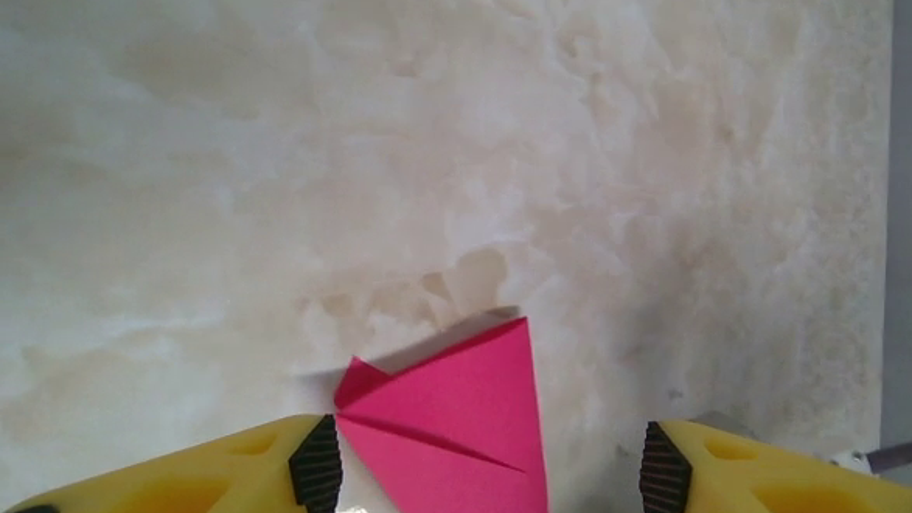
Q: The plane — how far ahead of the fingertips along the approach axis? Reply in plain English.
A: 84 millimetres.
Q: up/down in my cam frame to face the plane
Reply in plain English.
A: Down, as the camera sees it.
Q: Where is the plane left-right relative to the gripper fingers, and how far? Reply in plain English.
A: 8 millimetres left to line up with the plane.
